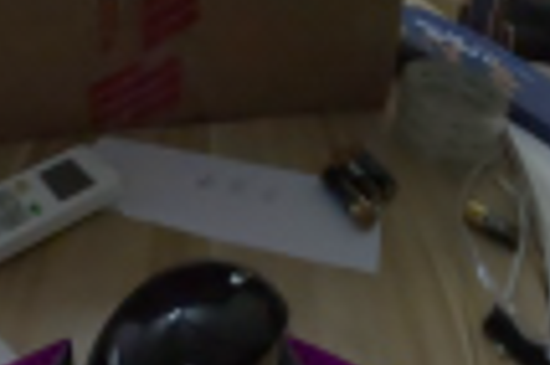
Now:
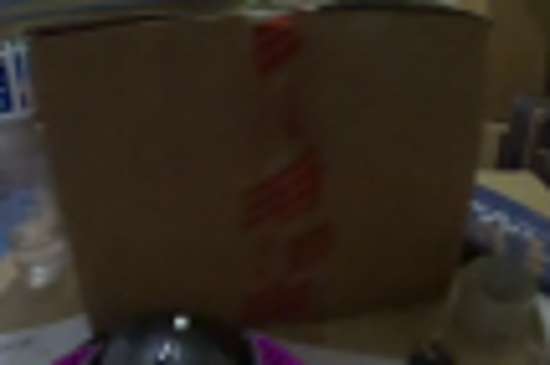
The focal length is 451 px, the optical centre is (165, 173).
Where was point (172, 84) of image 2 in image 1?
out of view
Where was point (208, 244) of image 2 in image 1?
[34, 8]
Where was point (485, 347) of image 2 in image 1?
[437, 174]
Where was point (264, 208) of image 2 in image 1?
out of view
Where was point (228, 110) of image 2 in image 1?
out of view
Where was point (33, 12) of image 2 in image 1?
out of view
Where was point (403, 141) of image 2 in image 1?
out of view
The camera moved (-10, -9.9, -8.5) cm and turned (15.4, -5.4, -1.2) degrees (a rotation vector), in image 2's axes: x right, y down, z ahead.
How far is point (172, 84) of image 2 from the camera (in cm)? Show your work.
Same point in image 1: out of view, so can't triangulate
Depth ≈ 34.9 cm
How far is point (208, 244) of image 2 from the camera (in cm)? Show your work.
Same point in image 1: (34, 8)
Lens distortion: too large to triangulate
Depth ≈ 40.5 cm
